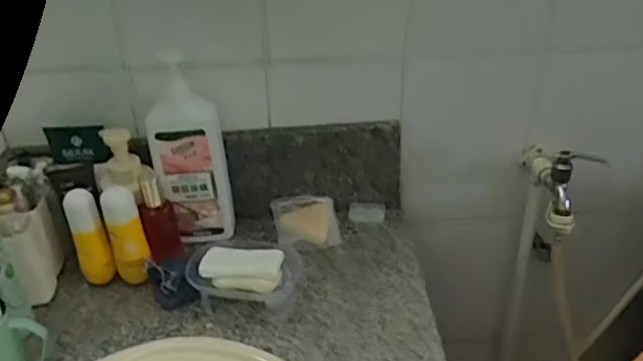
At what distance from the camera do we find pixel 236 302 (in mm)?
797

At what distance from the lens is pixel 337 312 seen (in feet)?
2.572

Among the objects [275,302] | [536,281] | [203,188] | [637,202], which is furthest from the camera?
[536,281]

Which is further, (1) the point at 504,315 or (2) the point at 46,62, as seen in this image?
(1) the point at 504,315

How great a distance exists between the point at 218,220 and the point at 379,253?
0.239 m

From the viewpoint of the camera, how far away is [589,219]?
0.995 meters

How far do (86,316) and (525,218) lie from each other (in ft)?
2.264

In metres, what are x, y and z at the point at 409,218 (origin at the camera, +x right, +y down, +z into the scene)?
(0.145, 0.063, 1.001)

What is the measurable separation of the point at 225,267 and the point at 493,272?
1.731 feet

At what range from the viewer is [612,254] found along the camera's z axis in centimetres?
105.9

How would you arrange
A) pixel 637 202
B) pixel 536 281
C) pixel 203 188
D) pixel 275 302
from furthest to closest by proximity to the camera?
1. pixel 536 281
2. pixel 637 202
3. pixel 203 188
4. pixel 275 302

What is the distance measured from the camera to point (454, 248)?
3.502 feet

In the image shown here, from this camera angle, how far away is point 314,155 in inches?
35.12

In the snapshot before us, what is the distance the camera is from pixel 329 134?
87.4cm

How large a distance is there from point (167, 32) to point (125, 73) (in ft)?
0.337

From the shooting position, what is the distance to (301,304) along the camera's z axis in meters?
0.795

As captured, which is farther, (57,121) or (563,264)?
(563,264)

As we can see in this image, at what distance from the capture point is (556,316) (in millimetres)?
1152

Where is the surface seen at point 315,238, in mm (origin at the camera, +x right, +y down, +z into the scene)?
(-9, 86, 902)

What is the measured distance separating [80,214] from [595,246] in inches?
32.57

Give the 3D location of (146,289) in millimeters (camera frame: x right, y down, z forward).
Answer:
(-242, 151, 842)

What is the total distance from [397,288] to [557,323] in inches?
20.01

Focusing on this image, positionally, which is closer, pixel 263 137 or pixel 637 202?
pixel 263 137
